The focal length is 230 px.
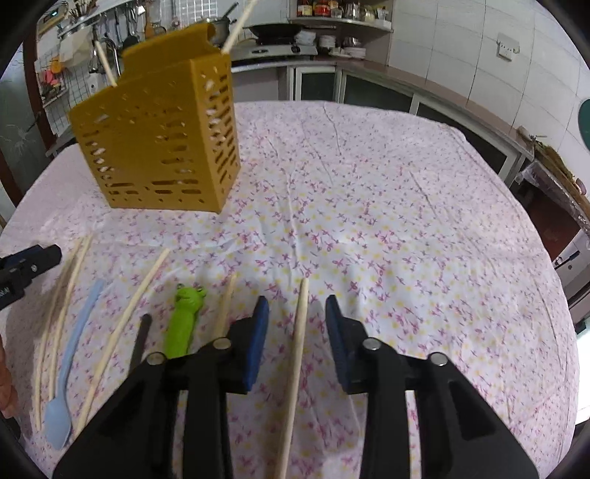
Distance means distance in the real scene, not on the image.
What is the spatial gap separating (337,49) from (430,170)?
63.95 inches

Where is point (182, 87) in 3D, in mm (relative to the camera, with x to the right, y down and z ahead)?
(-73, -100, 108)

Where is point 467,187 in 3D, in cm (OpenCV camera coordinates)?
(22.9, -7.3, 23.3)

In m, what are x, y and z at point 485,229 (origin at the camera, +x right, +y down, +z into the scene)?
(0.213, -0.014, 0.188)

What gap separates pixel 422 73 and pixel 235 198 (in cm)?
166.4

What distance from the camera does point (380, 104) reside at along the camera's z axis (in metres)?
0.978

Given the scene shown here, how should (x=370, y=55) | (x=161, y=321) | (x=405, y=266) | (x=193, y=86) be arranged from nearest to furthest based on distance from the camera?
(x=193, y=86), (x=161, y=321), (x=405, y=266), (x=370, y=55)

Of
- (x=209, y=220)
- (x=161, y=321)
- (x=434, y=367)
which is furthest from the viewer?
(x=209, y=220)

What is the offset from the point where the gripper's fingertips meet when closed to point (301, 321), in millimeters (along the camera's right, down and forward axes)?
(2, 12, 6)

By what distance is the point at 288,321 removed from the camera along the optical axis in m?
0.136

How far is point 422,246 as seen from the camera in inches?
6.76

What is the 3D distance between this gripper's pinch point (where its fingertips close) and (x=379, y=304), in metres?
0.058

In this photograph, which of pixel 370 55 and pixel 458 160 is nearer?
pixel 458 160

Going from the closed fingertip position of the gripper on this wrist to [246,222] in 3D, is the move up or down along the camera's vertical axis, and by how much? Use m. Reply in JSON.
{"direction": "up", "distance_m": 0.053}

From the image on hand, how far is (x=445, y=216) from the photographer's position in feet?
0.643

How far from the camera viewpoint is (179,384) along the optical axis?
0.196ft

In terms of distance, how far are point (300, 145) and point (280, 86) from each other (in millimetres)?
1023

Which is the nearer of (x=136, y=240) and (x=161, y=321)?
(x=161, y=321)

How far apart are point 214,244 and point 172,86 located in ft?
0.406

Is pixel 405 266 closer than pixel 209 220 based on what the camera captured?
Yes

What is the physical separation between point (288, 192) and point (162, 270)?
13.0cm

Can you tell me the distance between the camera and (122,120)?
0.392ft

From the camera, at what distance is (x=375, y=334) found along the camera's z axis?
129 millimetres

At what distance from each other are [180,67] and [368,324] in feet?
0.672

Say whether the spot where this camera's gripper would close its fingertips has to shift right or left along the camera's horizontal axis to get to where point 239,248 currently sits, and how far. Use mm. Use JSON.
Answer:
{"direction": "left", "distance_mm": 44}

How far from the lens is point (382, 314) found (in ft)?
0.453

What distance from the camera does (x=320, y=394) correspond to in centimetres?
10.8
